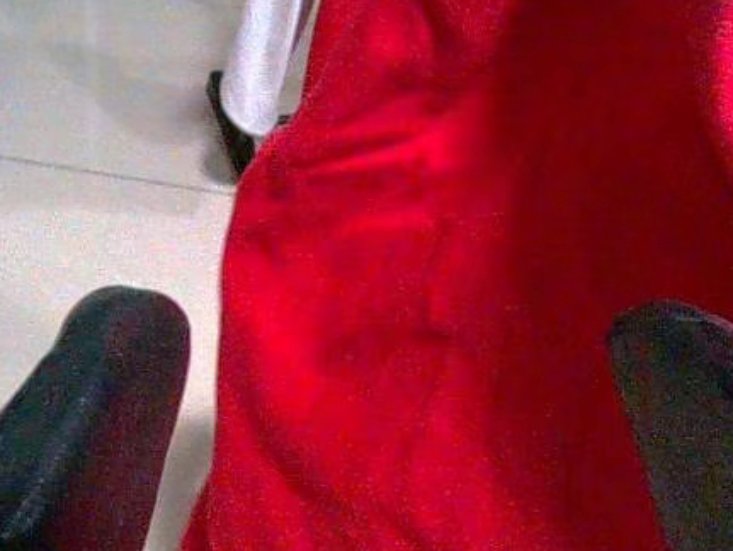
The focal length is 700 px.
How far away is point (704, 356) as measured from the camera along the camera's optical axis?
82 millimetres

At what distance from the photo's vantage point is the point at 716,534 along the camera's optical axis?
7.8 cm

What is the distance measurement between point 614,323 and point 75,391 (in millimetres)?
78

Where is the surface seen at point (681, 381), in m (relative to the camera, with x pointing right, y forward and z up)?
(0.039, 0.086, -0.013)

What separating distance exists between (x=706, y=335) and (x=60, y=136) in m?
1.020

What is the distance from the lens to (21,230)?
862 millimetres

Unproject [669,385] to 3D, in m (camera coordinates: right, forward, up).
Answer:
(0.039, 0.089, -0.014)

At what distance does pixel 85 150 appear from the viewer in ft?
3.158

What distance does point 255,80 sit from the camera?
849mm

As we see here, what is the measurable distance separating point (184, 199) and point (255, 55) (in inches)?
9.40

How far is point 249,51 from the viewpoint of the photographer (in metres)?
0.829

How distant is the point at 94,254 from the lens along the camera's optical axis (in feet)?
2.848

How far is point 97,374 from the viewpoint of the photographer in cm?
7.1

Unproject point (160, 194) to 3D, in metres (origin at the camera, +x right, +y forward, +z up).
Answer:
(-0.288, 0.953, 0.112)

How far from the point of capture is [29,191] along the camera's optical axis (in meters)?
0.899
